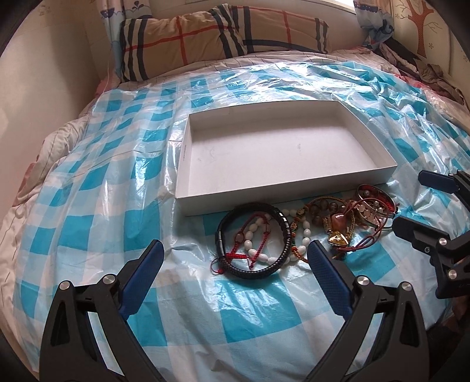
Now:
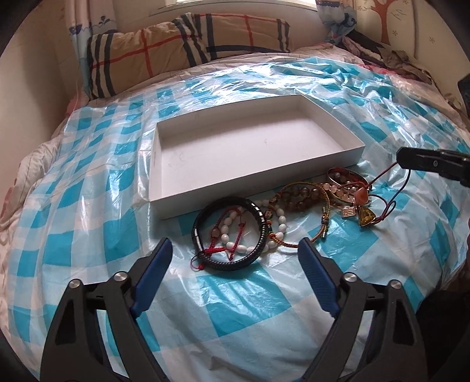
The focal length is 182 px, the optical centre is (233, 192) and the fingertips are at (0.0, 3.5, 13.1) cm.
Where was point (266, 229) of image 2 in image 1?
[290, 242]
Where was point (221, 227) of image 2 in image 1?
[245, 233]
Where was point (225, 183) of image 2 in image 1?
[255, 189]
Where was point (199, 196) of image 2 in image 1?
[227, 199]
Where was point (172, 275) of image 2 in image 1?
[190, 276]
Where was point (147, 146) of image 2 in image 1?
[177, 137]
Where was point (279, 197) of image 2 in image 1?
[307, 209]
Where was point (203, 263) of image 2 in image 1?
[223, 267]
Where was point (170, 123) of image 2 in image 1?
[203, 116]
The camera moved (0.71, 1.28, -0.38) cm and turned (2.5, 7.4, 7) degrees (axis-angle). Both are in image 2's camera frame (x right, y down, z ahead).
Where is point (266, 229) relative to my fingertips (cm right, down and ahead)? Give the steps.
In image 1: (290, 242)
Lens distortion: too large to triangulate
Estimated depth ≈ 16.3 cm
Right of the camera = (x - centre x) · depth / focal length = (266 - 233) · 16.3 / 182 = 3.0 cm
Down from the camera = (y - centre y) · depth / focal length = (229 - 192) · 16.3 / 182 = 3.3 cm
From the fingertips = (right, down, depth) - fingertips = (3.0, 3.3, 16.3) - (0.0, 3.5, 13.1) = (3.0, -0.2, 3.2) cm
Is that point where the fingertips would close? no
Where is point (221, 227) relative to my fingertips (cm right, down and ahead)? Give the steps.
In image 1: (245, 233)
Lens distortion: small
Corrected for the turn = (245, 233) rotated by (-2.5, -7.4, -7) degrees = (227, 241)
Parallax in y = 241 - 227 = 14 px
Pixels from centre = 241 - 192 = 49 px
Depth = (focal length · move down - pixels from centre · move ahead) / parallax = (182 · 1.28 - 49 · (-0.38)) / 14 = (232.96 - (-18.62)) / 14 = 251.58 / 14 = 18.0 cm
Right of the camera = (x - centre x) · depth / focal length = (221 - 233) · 18.0 / 182 = -1.2 cm
Down from the camera = (y - centre y) · depth / focal length = (227 - 192) · 18.0 / 182 = 3.5 cm
From the fingertips = (right, down, depth) - fingertips = (-1.2, 3.5, 18.0) - (0.0, 3.5, 13.1) = (-1.2, 0.0, 4.9) cm
Is that point where the fingertips would close? no
